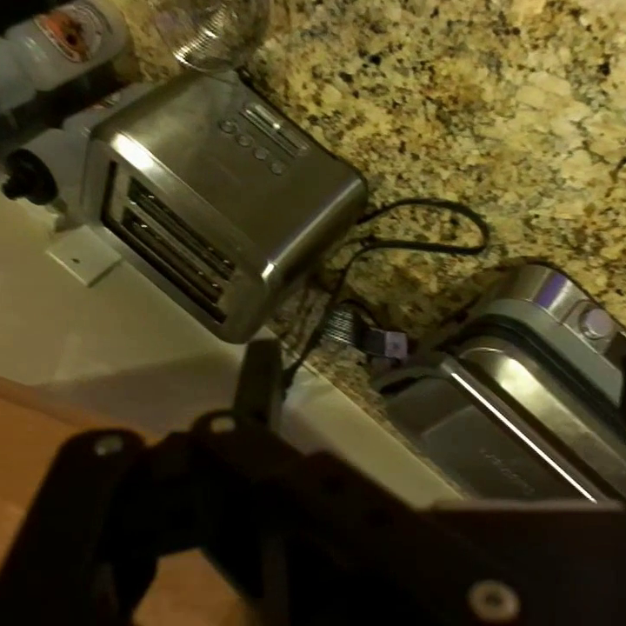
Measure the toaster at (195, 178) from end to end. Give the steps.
True size: about 25.6 cm
Opposite edges: (116, 113), (308, 271)
Apparent size = sqrt((308 - 116)^2 + (271 - 113)^2) = 249 px
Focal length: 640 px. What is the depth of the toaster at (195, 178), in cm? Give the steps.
Depth = focal length * true size / apparent size = 640 * 25.6 / 249 = 65.8 cm
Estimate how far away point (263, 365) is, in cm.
14.0
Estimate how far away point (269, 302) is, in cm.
69.0
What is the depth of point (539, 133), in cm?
61.0
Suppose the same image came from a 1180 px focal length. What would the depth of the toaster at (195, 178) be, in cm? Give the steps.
Depth = focal length * true size / apparent size = 1180 * 25.6 / 249 = 121.3 cm
